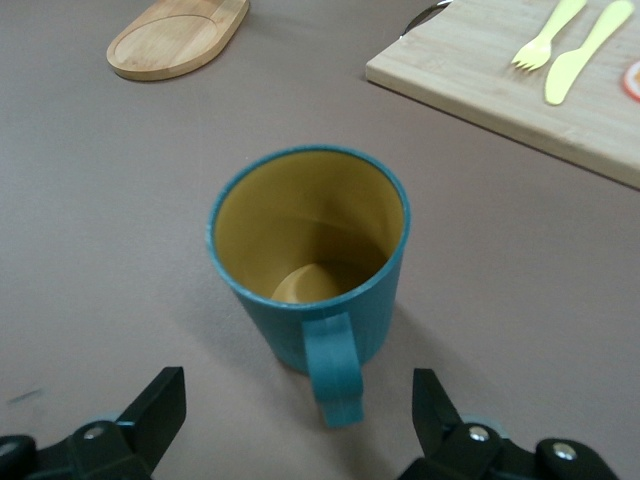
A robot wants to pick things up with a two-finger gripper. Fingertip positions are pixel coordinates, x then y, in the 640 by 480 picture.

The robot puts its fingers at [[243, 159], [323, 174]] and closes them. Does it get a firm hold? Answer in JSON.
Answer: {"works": false, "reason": "finger_hits_object"}

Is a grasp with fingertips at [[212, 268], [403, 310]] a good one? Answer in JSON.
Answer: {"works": true}

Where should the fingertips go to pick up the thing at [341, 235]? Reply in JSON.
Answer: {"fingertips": [[212, 267], [403, 309]]}

